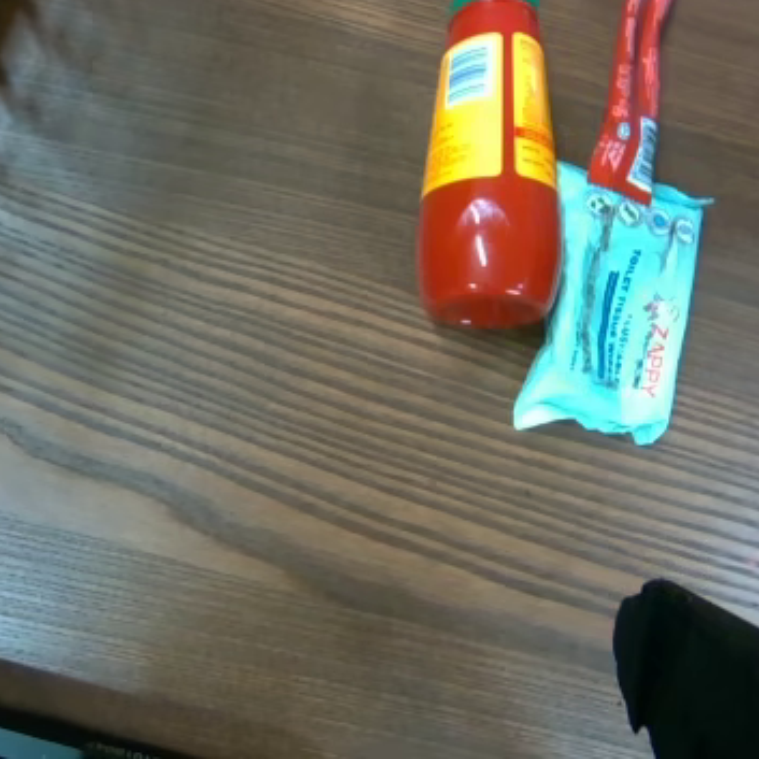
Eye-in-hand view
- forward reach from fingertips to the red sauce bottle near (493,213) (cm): 21.1
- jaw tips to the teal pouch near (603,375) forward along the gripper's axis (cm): 20.7
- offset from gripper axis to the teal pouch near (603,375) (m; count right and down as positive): [0.135, 0.064]
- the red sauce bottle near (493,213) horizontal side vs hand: right
